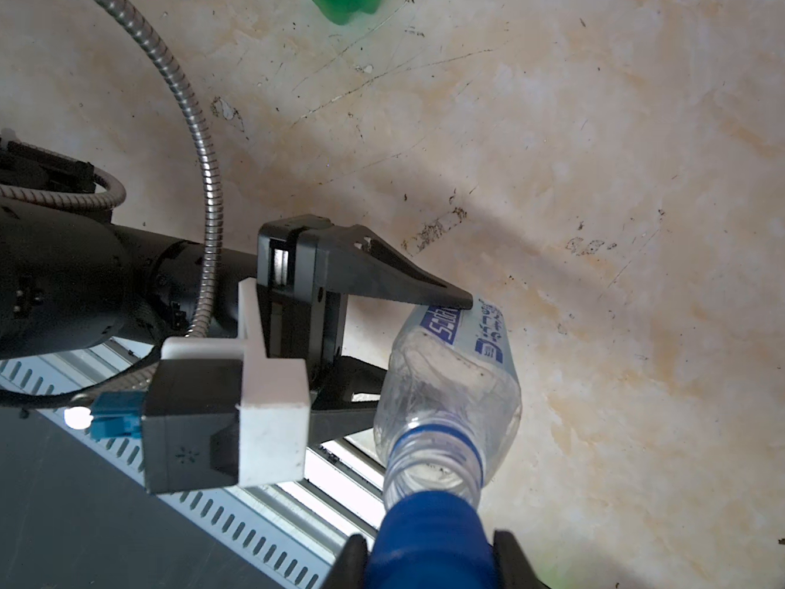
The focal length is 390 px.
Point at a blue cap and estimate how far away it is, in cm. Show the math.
Location: (429, 571)
Opposite edges: (366, 572), (495, 572)
Apparent span = 495 − 366 = 129 px
True span ≈ 2.6 cm
Depth = focal length × true span / apparent span = 390 × 2.6 / 129 = 7.9 cm
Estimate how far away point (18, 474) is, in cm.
34.6
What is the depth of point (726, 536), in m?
0.337
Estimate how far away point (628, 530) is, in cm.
33.8
